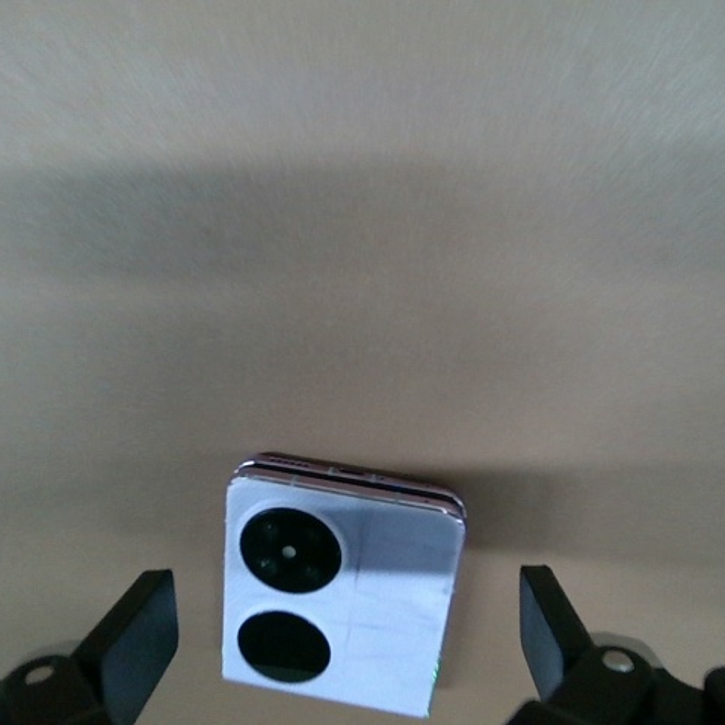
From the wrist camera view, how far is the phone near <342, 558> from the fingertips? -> Approximately 0.015 metres.
